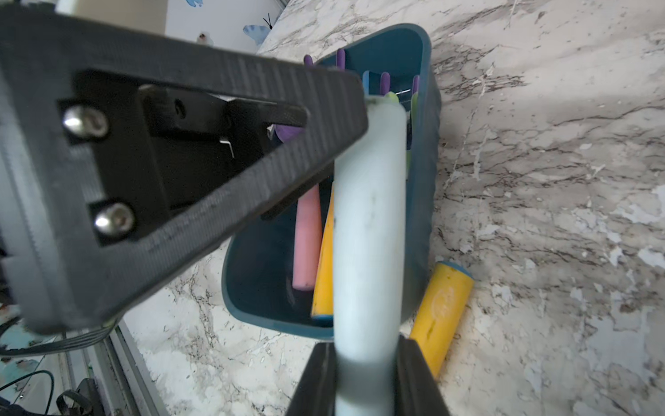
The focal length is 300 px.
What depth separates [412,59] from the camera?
26.0 cm

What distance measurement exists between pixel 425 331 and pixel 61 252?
171mm

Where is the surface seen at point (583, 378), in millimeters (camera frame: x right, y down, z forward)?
(127, 80, 144)

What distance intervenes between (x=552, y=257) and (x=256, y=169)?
0.186 metres

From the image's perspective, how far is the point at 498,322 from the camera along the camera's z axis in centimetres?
17.6

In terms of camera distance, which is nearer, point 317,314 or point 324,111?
point 324,111

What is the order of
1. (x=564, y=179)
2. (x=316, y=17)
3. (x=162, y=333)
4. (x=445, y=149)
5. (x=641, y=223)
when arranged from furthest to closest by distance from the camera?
(x=316, y=17) > (x=162, y=333) > (x=445, y=149) > (x=564, y=179) > (x=641, y=223)

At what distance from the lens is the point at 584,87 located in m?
0.196

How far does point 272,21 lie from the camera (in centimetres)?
70.4

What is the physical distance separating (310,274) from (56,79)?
212mm

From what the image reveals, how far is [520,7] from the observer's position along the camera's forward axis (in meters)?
0.259

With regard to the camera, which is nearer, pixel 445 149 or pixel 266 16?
pixel 445 149

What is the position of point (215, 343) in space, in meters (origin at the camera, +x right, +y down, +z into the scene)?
(-0.119, 0.129, 0.326)

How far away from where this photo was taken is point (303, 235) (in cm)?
26.0

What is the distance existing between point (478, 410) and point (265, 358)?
17.9 cm

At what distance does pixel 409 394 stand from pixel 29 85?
95mm

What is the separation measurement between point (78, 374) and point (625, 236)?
0.636 m

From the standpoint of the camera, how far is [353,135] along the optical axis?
0.237 feet

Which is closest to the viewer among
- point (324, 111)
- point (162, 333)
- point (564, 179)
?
point (324, 111)

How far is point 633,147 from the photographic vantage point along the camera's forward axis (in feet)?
0.544

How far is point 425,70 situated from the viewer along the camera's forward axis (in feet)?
0.678

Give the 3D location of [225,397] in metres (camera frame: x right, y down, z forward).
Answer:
(-0.095, 0.158, 0.287)
